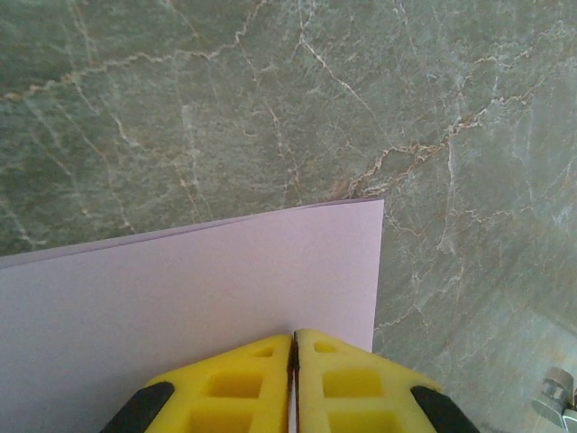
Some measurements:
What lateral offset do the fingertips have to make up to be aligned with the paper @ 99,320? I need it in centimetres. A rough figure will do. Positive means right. -3
